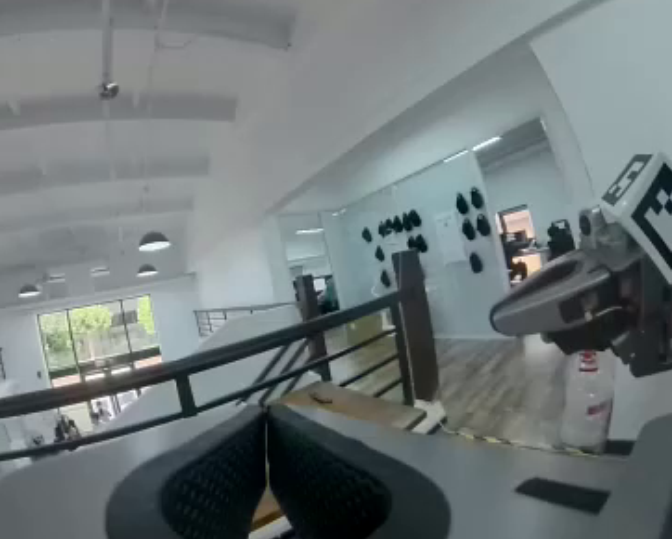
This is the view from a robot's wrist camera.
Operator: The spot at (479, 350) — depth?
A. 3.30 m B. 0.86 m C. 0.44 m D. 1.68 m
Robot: A. 3.30 m
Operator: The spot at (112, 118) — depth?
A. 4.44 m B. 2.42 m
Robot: B. 2.42 m
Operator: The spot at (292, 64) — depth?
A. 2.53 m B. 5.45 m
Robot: A. 2.53 m
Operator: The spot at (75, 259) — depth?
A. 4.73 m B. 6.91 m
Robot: A. 4.73 m
